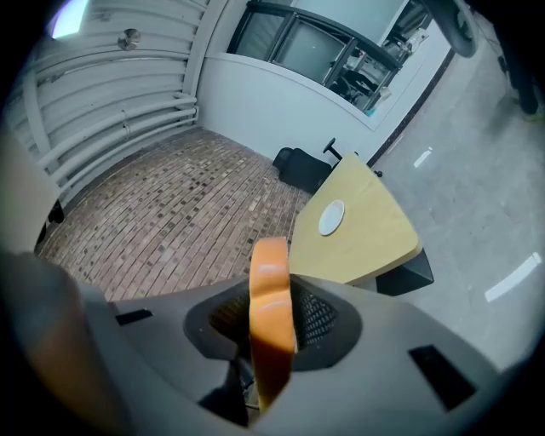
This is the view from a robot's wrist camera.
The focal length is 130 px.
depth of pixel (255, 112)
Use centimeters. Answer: Around 142.7 cm
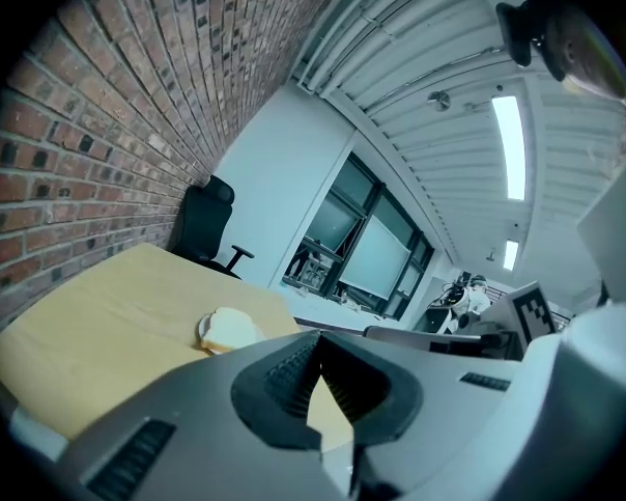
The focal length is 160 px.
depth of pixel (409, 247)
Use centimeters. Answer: Around 330.4 cm
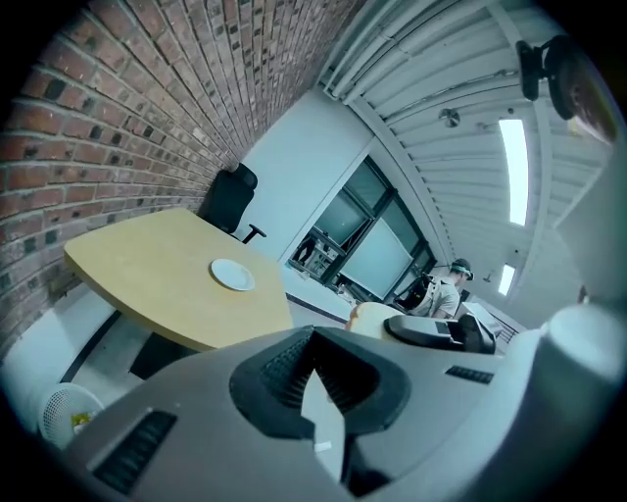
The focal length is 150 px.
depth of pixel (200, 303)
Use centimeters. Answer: Around 28.1 cm
